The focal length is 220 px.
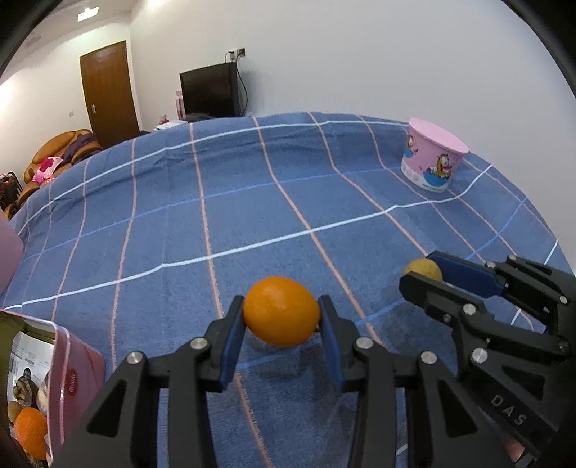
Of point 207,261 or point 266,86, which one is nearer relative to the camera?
point 207,261

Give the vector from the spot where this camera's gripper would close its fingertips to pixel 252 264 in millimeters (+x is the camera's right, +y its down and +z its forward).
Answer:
(-22, -21, 38)

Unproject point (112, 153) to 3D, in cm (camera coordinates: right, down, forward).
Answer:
(-24.2, -13.4, 22.5)

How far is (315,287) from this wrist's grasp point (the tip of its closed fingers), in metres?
0.034

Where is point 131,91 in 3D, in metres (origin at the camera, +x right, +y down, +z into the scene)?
(-2.651, -2.723, 2.449)

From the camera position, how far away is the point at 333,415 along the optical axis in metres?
0.093

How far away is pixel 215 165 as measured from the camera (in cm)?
25.2

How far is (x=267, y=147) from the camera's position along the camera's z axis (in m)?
0.265

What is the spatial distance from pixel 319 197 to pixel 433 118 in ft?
2.812

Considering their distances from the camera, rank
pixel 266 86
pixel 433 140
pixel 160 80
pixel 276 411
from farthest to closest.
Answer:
pixel 160 80, pixel 266 86, pixel 433 140, pixel 276 411

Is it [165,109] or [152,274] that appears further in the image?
[165,109]

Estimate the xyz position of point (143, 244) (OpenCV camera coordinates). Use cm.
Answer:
(-13.2, -0.2, 18.0)

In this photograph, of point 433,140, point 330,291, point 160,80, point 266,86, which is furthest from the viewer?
point 160,80

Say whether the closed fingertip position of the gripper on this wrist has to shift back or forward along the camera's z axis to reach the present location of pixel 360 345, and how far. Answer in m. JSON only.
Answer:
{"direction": "back", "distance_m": 0.056}

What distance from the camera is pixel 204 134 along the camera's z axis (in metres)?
0.249

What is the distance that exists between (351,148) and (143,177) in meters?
0.291

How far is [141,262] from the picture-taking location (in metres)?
0.166

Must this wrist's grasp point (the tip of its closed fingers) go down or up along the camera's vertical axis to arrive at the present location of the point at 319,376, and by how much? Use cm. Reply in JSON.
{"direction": "down", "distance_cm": 4.1}

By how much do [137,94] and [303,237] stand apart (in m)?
4.363

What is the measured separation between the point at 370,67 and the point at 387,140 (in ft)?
2.513

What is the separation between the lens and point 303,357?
0.390 ft

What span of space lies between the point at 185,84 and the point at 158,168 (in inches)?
71.88

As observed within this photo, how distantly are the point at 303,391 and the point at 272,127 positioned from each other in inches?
11.49

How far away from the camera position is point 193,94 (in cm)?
137.8

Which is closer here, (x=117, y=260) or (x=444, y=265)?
(x=444, y=265)

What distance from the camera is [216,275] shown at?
0.526 ft

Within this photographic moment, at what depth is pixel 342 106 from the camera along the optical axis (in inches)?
35.94
